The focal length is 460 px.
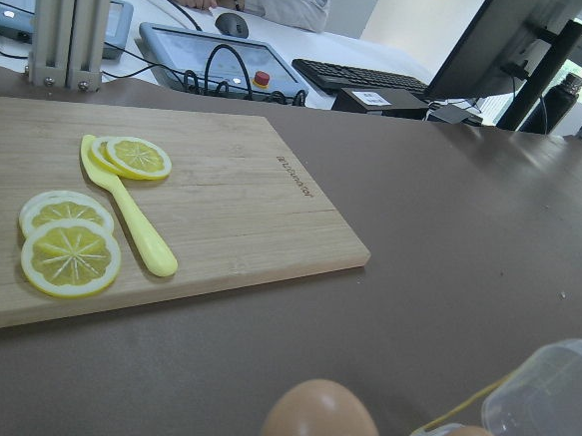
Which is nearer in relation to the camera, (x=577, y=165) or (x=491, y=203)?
(x=491, y=203)

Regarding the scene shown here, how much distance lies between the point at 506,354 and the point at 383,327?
12.8 cm

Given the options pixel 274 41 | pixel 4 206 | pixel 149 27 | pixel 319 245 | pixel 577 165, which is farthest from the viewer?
pixel 274 41

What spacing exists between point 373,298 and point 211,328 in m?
0.160

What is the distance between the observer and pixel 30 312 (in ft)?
0.898

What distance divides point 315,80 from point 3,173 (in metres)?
0.798

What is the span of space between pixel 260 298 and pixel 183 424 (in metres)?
0.119

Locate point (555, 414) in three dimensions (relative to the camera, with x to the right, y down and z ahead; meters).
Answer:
(0.148, 0.110, 0.262)

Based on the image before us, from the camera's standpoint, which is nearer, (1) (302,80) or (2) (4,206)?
(2) (4,206)

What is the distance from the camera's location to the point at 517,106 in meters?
1.009

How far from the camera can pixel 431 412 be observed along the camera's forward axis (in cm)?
34.7

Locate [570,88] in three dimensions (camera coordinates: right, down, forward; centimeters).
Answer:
(68.6, -31.9, 114.3)

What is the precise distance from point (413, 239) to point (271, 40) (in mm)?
852

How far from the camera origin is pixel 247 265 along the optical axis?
36.7cm

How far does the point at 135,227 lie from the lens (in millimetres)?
340

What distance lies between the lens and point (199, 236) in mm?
371

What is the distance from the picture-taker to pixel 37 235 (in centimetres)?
29.5

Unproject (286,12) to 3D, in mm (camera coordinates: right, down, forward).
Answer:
(-15, -595, 1340)

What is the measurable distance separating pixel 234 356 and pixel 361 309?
0.434 feet

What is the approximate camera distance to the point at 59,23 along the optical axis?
0.439 metres

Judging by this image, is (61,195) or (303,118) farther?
(303,118)

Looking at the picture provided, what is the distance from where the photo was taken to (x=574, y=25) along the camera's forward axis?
90.9 centimetres

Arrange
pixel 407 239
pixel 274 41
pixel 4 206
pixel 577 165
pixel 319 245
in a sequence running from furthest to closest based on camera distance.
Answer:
pixel 274 41
pixel 577 165
pixel 407 239
pixel 319 245
pixel 4 206
